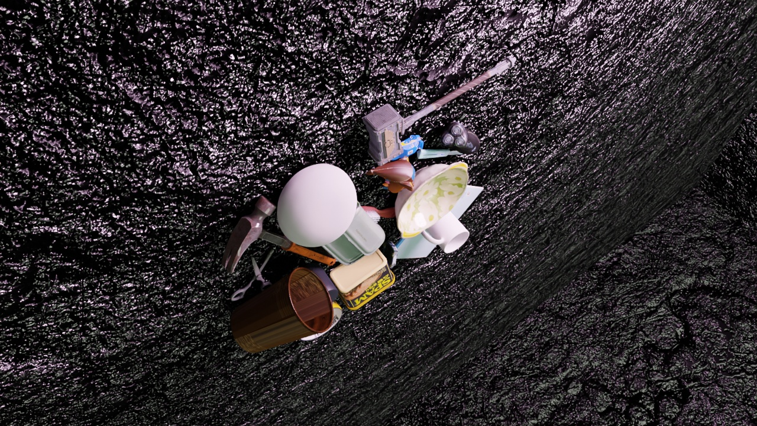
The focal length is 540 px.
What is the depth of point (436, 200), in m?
1.140
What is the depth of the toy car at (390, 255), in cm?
130.9
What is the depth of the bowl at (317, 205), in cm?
91.6
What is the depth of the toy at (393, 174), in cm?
106.1
